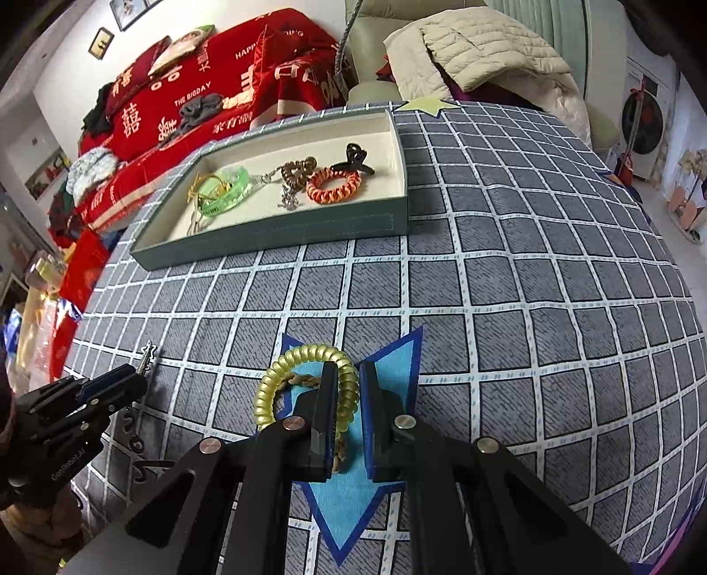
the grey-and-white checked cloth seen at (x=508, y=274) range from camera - 16 centimetres
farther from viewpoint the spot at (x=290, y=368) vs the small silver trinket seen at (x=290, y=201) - the small silver trinket seen at (x=290, y=201)
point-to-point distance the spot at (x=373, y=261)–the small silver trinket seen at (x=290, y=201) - 11 centimetres
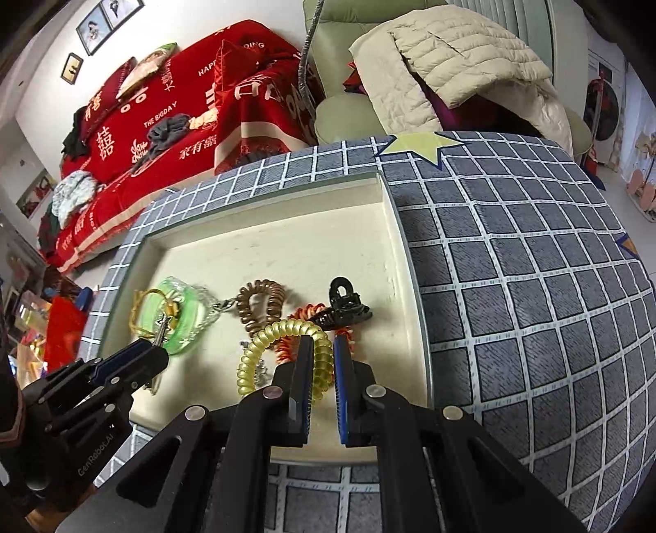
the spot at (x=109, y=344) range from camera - 19 centimetres
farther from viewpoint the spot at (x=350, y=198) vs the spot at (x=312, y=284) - the spot at (x=350, y=198)
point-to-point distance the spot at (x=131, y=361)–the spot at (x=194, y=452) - 12 centimetres
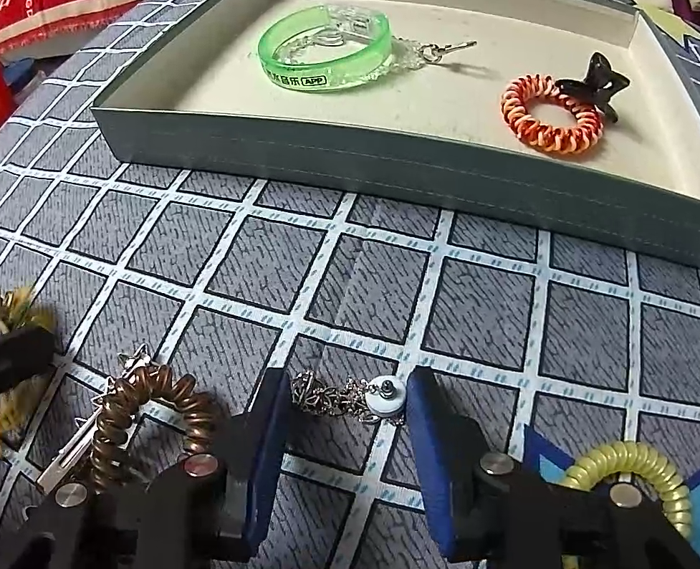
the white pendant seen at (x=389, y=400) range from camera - 13 centimetres
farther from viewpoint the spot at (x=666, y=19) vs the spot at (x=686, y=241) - the spot at (x=666, y=19)
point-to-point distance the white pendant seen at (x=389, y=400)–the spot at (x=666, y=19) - 45 centimetres
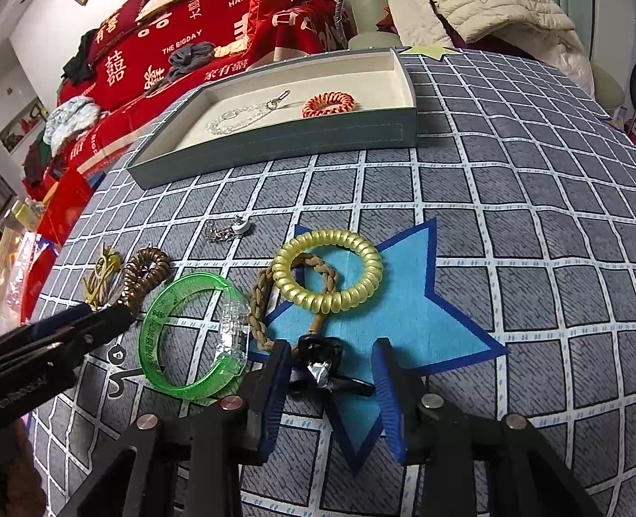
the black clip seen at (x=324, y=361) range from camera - 11 centimetres
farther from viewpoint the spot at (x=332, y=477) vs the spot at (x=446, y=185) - the spot at (x=446, y=185)
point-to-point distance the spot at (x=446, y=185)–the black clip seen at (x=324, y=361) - 14 centimetres
